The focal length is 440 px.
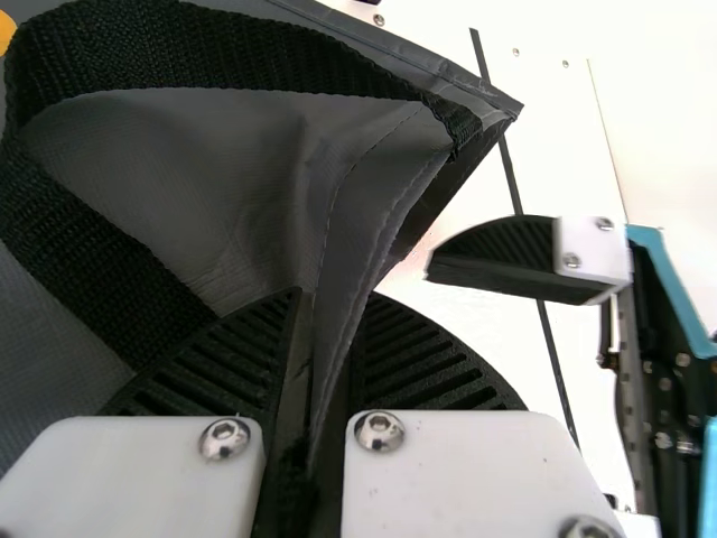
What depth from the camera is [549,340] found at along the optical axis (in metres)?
0.56

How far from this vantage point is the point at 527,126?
2.004 ft

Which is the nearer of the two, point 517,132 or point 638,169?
point 517,132

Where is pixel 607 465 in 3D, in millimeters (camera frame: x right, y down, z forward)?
(344, 281, 597)

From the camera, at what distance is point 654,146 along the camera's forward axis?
69.3 centimetres

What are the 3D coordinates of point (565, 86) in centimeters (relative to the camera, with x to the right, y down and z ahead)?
(32.9, -27.9, 69.0)

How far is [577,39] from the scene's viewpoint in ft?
2.22

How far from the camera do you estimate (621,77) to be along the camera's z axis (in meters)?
0.72

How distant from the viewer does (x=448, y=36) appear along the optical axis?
0.54 meters

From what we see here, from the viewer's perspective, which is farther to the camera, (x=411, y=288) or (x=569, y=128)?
(x=569, y=128)

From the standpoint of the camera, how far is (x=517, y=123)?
1.957 ft

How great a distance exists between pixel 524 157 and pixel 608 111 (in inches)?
10.65

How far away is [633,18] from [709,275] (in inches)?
15.96

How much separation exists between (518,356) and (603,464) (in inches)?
9.01

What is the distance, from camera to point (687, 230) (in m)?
0.67

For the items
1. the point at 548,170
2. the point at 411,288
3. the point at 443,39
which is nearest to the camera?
the point at 411,288

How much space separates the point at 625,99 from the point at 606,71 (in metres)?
0.06
